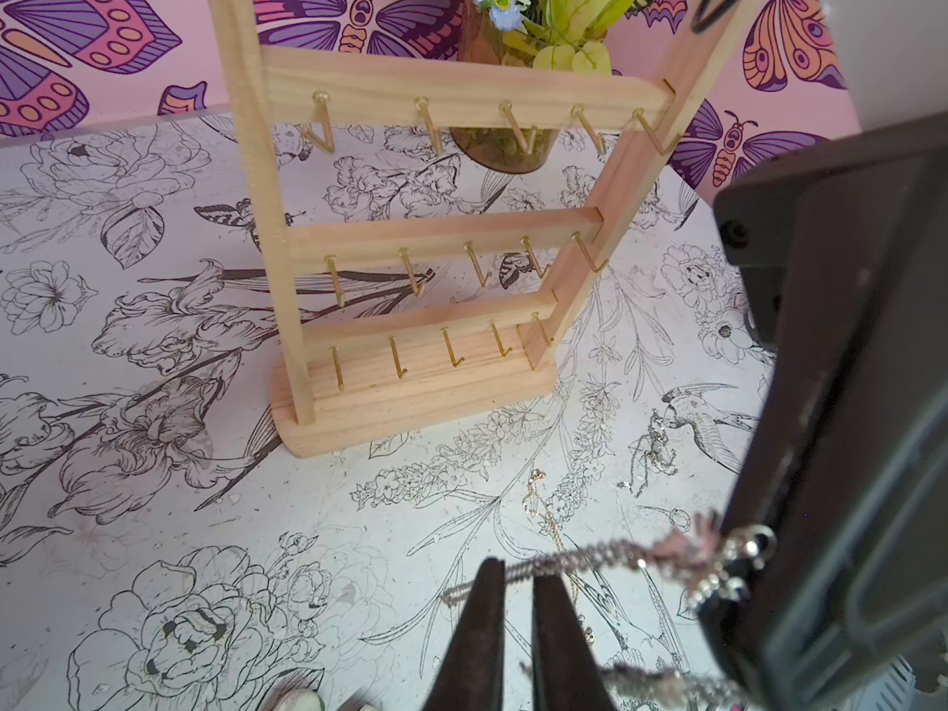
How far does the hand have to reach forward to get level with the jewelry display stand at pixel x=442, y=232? Approx. 20.1 cm
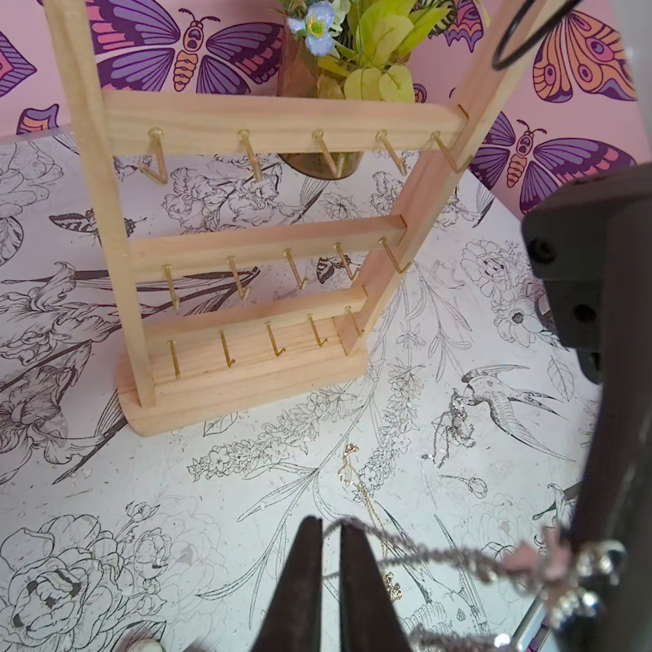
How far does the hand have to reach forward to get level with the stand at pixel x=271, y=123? Approx. 15.1 cm
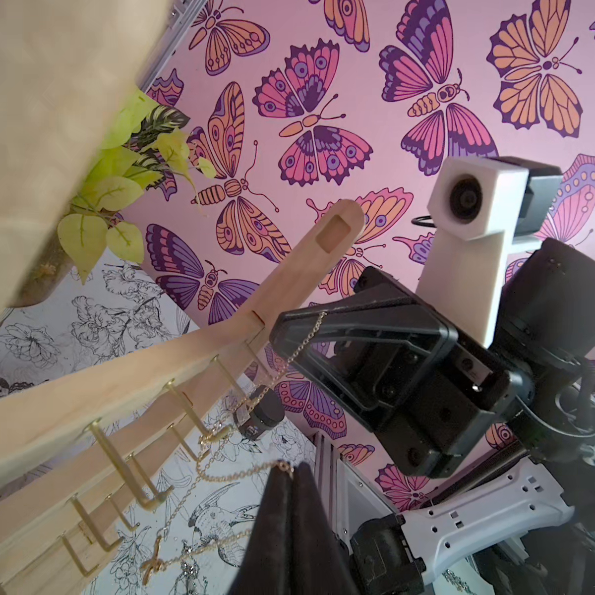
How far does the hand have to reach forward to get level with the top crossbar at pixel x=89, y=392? Approx. 2.1 cm
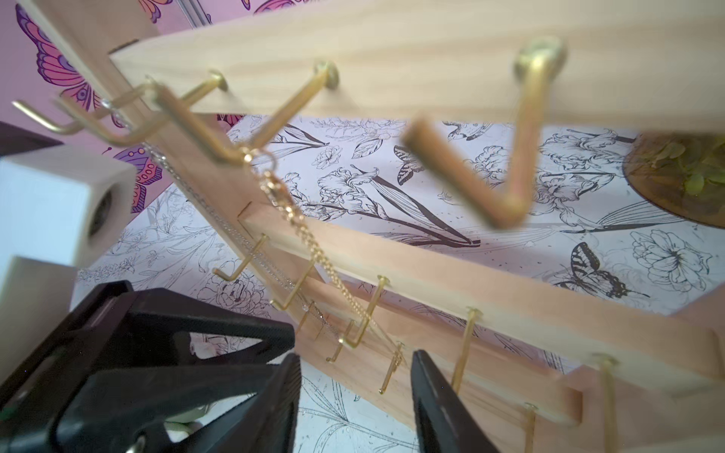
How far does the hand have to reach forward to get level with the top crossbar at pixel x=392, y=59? Approx. 0.8 cm
